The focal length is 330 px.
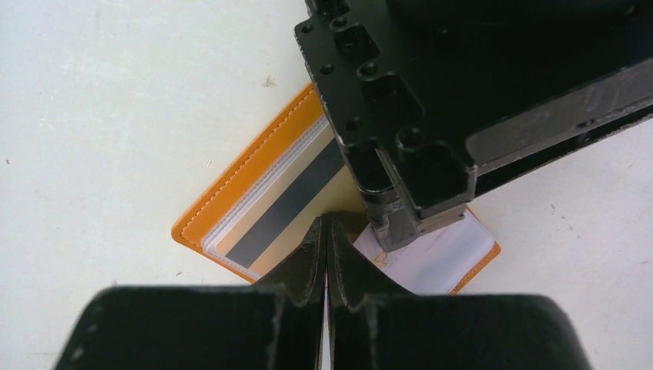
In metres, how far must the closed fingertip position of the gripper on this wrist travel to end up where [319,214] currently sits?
0.009

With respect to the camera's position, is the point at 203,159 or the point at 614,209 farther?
the point at 614,209

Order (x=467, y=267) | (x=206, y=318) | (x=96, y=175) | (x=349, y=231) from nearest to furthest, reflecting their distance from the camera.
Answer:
(x=206, y=318) → (x=96, y=175) → (x=349, y=231) → (x=467, y=267)

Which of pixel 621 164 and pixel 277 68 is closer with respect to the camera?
pixel 277 68

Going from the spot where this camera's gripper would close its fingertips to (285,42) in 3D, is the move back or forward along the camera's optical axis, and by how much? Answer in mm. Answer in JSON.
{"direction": "back", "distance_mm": 22}

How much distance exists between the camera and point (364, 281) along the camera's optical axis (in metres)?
0.08

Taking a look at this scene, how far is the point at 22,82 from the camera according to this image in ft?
0.35

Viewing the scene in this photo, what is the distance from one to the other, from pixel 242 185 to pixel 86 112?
0.06 m

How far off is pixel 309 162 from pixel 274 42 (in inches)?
1.98

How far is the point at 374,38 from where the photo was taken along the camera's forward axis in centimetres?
7.0

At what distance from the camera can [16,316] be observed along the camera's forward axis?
0.447ft

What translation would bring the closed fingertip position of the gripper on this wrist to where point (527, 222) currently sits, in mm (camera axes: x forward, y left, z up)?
(63, -129, -7)

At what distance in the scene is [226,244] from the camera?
0.15 meters

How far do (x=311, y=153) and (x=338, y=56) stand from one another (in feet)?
0.23

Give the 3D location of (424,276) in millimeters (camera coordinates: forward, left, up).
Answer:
(178, -51, -49)

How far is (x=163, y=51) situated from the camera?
0.382ft

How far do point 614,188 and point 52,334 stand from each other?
33.6 centimetres

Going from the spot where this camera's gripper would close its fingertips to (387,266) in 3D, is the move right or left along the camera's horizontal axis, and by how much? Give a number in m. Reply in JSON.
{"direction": "right", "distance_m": 0.031}

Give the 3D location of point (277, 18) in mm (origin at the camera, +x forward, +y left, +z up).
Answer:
(124, 19, 62)

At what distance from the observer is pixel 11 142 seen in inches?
4.45

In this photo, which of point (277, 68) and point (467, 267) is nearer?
point (277, 68)

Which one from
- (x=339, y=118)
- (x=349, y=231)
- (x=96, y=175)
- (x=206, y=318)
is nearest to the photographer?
(x=206, y=318)

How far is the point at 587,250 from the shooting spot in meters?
0.25

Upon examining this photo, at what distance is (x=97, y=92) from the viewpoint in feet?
0.38

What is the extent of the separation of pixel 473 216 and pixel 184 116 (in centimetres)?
15.3

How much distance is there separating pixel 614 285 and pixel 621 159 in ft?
0.43

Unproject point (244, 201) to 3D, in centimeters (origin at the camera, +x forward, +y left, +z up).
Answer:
(14.4, 3.7, -0.7)
